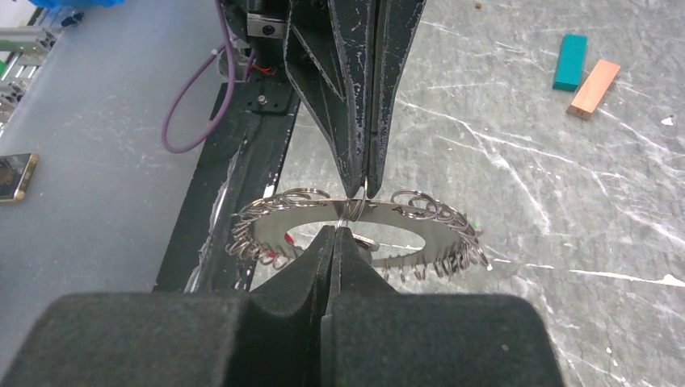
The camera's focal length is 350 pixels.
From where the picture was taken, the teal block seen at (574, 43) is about 427 millimetres away.
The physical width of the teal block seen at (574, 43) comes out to 29 millimetres.
